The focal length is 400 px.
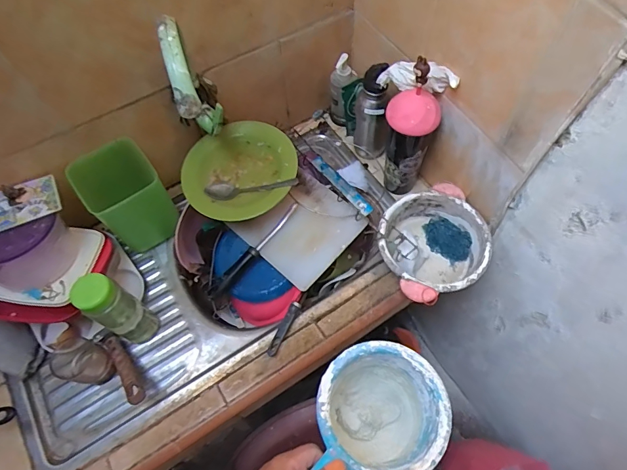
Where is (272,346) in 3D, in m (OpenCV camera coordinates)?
(-0.076, 0.205, 0.744)

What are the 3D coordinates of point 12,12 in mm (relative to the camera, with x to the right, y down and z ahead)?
(-367, -271, 502)

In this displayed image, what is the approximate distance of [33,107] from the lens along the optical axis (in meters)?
0.691

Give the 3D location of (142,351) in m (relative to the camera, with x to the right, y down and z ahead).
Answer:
(-0.330, 0.225, 0.788)

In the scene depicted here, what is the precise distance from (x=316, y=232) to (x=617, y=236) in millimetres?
476

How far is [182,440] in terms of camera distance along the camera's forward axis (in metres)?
0.702

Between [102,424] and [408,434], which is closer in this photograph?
[408,434]

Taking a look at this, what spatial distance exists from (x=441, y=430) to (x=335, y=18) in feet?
2.480

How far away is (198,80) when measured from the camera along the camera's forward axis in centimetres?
70.3

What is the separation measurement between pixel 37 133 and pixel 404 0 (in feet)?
2.345

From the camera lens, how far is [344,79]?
0.893 meters

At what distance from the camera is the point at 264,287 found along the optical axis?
773mm

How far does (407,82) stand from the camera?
2.335ft

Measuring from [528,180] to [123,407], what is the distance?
79.9cm

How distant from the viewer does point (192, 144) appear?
84.8 cm

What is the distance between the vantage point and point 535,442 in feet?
3.472

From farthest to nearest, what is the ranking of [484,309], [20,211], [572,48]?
[484,309] → [20,211] → [572,48]

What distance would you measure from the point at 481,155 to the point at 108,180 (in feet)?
2.199

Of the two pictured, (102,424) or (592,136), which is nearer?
(592,136)

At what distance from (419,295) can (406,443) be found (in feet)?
0.791

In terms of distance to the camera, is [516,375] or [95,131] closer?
[95,131]

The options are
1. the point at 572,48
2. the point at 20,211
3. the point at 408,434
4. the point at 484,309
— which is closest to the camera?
the point at 572,48

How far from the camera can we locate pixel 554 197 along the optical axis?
0.596 meters
